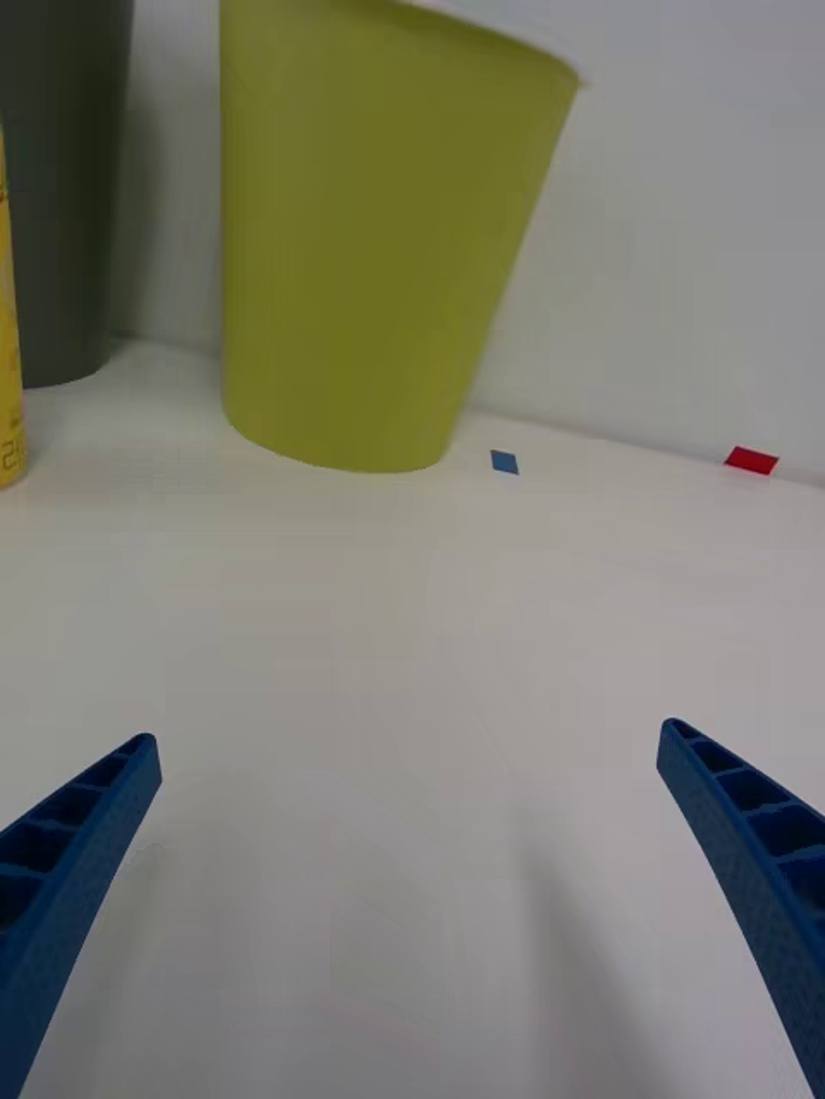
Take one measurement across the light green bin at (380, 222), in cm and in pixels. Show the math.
True span ≈ 17.4 cm
Edges: (222, 236), (525, 236)
Span in pixels = 525 - 222 = 303 px
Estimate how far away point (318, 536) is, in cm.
34.4
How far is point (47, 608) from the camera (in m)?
0.253
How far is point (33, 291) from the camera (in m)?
0.385
